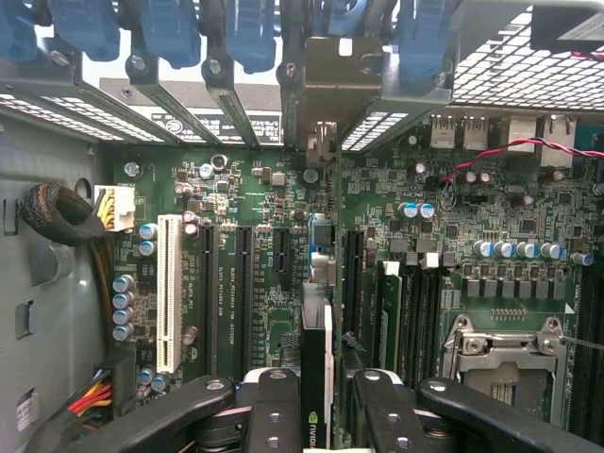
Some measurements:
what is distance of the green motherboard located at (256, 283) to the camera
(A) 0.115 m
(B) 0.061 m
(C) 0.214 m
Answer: C
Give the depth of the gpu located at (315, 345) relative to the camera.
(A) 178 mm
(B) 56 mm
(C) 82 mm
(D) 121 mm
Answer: D
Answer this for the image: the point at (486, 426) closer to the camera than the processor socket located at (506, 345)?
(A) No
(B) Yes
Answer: B
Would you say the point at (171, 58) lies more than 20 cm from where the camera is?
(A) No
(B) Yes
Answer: A
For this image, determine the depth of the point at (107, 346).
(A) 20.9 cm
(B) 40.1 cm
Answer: A
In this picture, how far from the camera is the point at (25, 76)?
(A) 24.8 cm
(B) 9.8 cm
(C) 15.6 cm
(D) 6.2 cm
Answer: B
